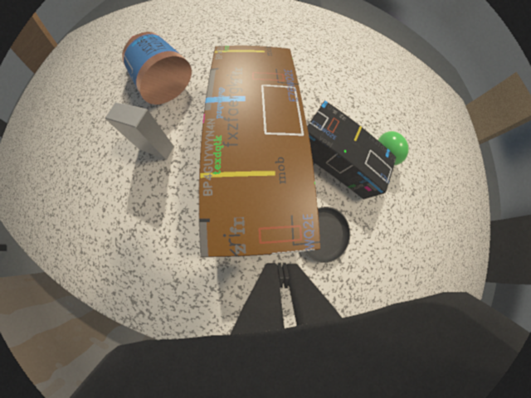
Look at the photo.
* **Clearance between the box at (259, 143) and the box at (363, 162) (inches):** 0.3
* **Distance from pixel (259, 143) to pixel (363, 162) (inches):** 4.0
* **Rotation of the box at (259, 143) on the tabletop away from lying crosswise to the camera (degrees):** 87
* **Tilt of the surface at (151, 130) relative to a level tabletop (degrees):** 90
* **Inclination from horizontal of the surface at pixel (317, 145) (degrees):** 89
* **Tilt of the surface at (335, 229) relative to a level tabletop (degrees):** 0
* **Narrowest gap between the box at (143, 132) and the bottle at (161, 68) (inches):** 1.3
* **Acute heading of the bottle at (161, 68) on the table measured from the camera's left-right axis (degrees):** 50
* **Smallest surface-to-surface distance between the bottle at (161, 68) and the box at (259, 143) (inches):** 1.3
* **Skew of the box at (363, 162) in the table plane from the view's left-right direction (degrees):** 33
